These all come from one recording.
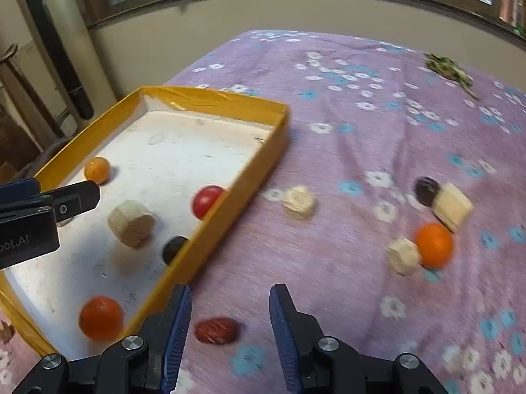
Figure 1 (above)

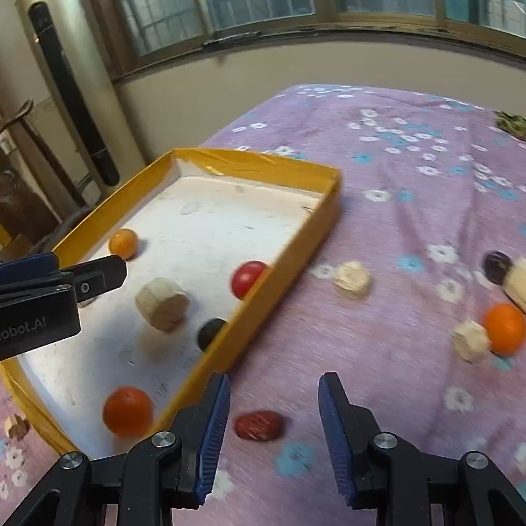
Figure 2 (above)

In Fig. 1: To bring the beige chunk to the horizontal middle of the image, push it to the right.
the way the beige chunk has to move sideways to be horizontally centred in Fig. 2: right.
